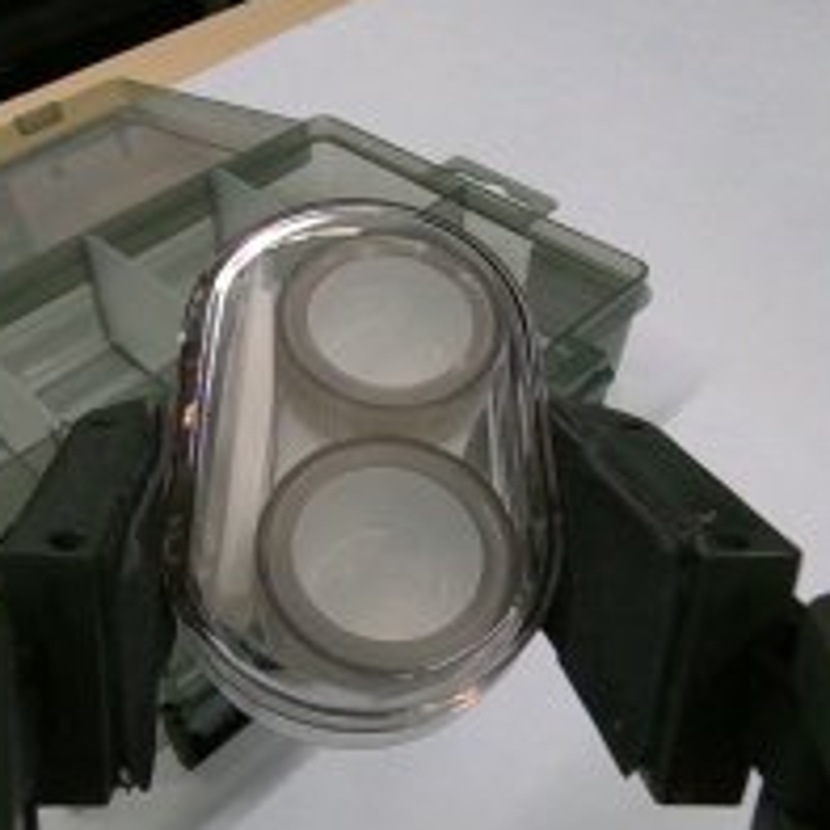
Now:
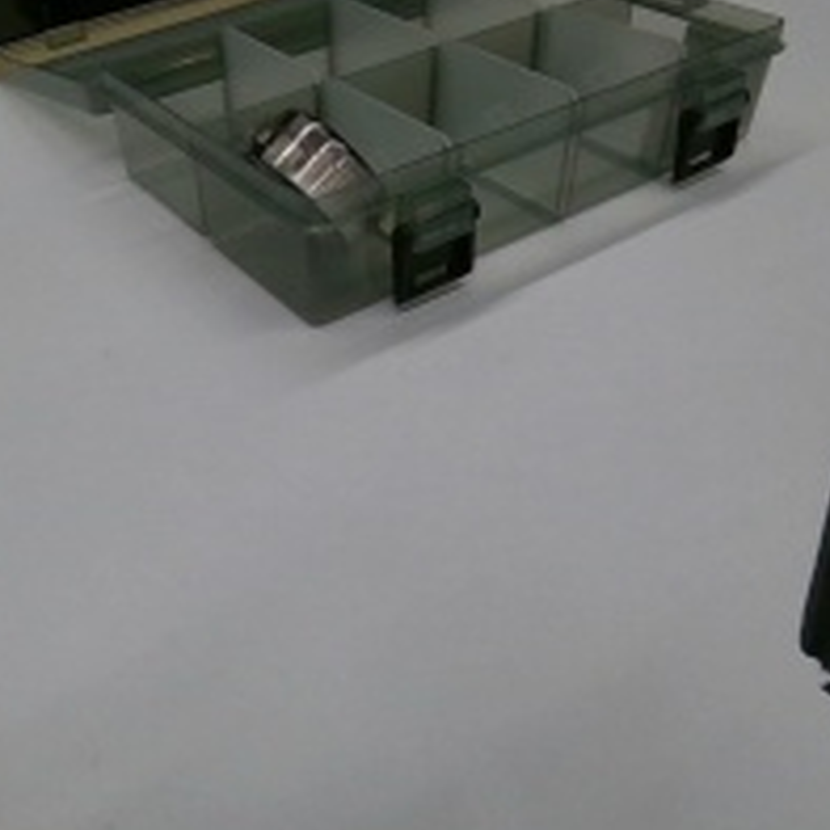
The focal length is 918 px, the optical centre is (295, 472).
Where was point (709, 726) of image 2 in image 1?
out of view
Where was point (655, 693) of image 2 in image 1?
out of view
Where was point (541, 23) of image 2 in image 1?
hidden
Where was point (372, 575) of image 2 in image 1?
out of view
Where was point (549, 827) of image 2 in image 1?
out of view
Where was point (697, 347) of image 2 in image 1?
[574, 814]
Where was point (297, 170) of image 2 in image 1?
hidden
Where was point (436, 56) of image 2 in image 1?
hidden
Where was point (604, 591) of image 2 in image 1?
out of view
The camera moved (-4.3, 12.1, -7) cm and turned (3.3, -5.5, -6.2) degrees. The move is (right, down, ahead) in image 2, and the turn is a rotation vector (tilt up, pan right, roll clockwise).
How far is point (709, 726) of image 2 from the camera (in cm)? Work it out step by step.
In image 1: out of view, so can't triangulate
Estimated depth ≈ 16.6 cm
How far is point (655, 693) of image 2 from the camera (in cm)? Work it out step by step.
In image 1: out of view, so can't triangulate
Estimated depth ≈ 17.1 cm
